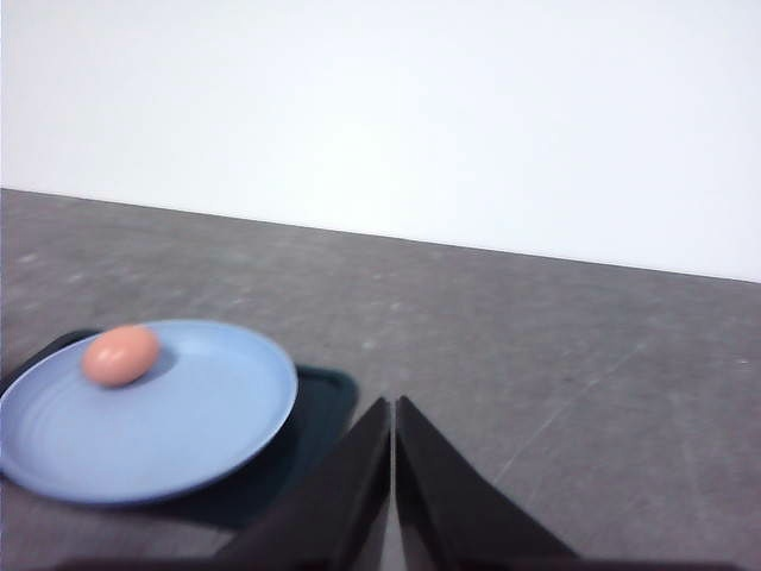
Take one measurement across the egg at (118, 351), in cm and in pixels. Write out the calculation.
Actual size ≈ 4.2 cm
Edge pixels: (108, 330), (132, 379)
Apparent size = √((132 − 108)² + (379 − 330)²) = 55 px
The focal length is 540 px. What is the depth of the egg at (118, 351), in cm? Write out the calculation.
Depth = focal length × actual size ÷ apparent size = 540 × 4.2 ÷ 55 = 41.2 cm
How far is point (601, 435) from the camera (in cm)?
43.6
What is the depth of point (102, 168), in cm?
78.0
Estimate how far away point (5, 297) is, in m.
0.535
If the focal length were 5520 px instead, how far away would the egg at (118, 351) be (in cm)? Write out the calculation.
Depth = focal length × actual size ÷ apparent size = 5520 × 4.2 ÷ 55 = 421.5 cm
